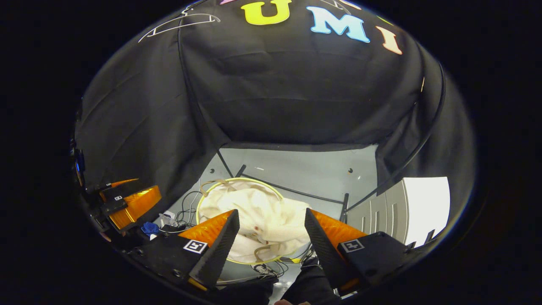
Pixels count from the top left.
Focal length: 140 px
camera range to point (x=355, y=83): 644mm
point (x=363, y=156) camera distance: 1175mm
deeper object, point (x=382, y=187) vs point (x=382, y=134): point (x=382, y=134)
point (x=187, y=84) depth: 759mm
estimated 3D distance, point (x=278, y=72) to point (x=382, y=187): 895mm
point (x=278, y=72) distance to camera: 684mm
